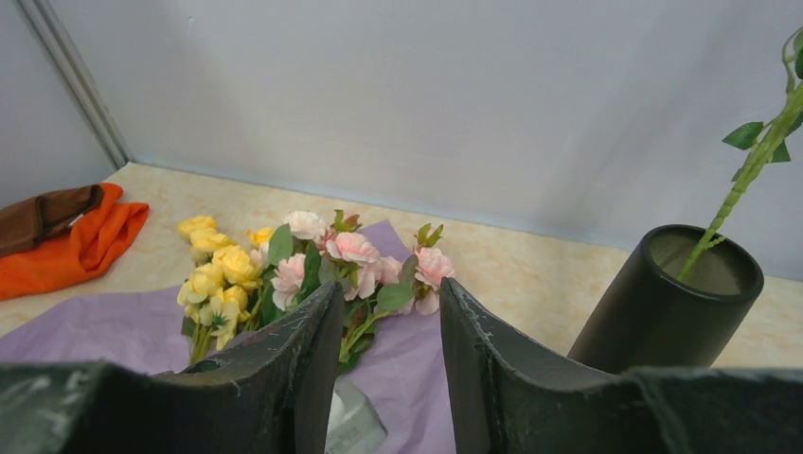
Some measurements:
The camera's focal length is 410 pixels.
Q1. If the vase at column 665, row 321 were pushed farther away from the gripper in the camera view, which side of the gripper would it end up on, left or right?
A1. Right

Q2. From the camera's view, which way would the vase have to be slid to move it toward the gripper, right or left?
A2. Left

